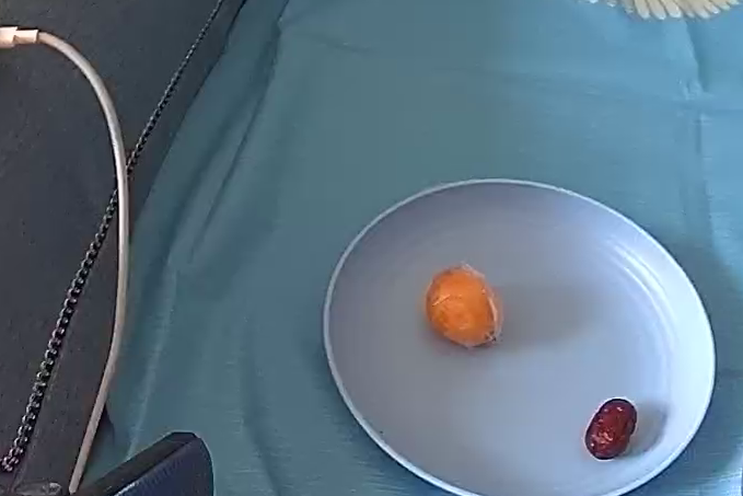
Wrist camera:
How wide is the orange fruit near column 461, row 307 from the gripper's point of view?
35 millimeters
Based on this photo, what's the distance between the orange fruit near column 461, row 307 and the blue cloth near column 363, row 84?
203 millimeters
Give me the range from the camera to the orange fruit near column 461, row 307.
400 millimeters
Which one is more in the foreground, the small dark red fruit near column 613, row 425 or the blue cloth near column 363, row 84?
The small dark red fruit
